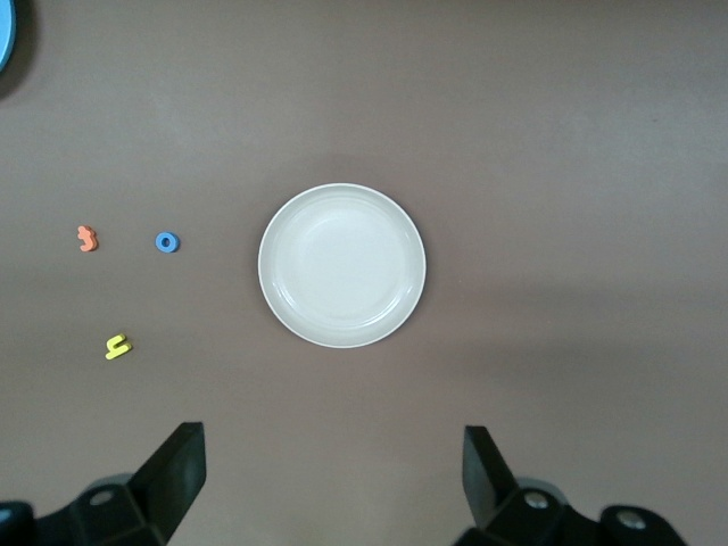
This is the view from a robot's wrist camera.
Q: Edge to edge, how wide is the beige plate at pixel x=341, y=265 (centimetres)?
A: 20.0
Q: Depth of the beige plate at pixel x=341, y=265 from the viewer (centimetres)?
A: 54.2
